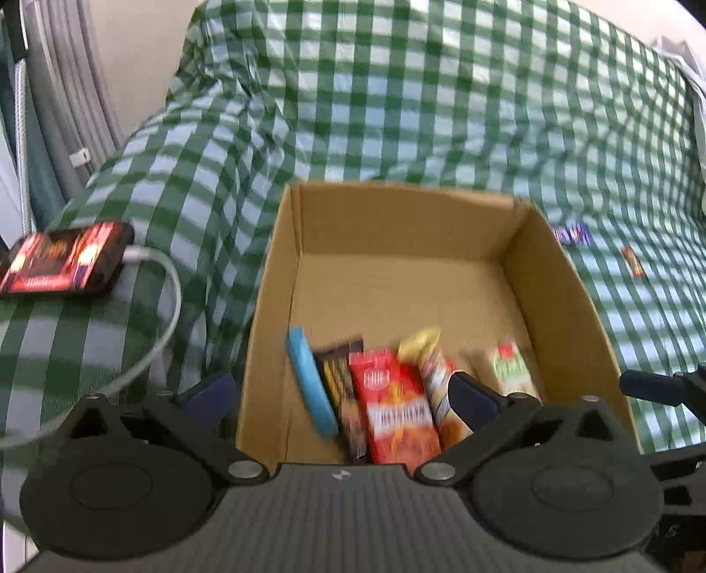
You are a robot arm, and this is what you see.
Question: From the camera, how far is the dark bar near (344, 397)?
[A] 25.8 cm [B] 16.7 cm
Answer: A

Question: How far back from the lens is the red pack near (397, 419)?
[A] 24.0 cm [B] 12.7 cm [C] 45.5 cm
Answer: A

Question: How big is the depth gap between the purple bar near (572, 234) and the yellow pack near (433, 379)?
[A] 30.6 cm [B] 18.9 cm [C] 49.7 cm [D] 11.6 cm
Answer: B

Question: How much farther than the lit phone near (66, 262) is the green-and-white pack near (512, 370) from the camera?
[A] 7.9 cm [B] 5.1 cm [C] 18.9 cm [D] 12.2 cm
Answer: A

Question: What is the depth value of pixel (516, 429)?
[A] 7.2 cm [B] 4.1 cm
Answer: A

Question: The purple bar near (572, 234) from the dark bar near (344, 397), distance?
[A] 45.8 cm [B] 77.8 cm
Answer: A

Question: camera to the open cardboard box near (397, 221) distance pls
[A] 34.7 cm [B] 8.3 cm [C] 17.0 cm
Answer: A

